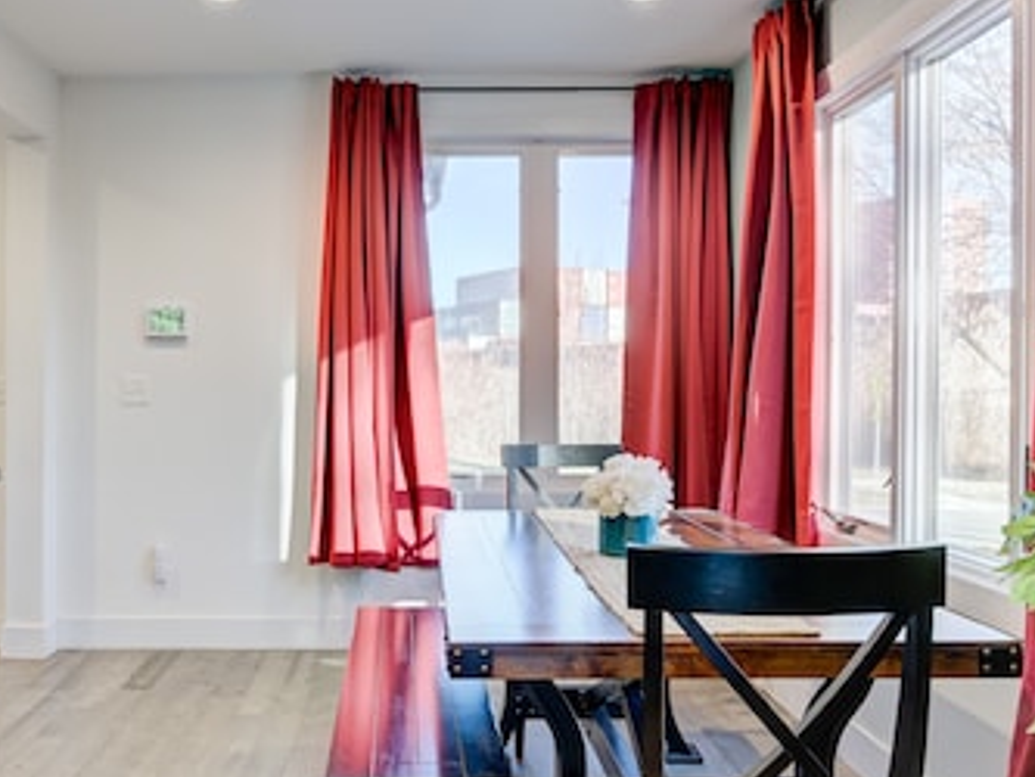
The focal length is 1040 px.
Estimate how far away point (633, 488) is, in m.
2.457
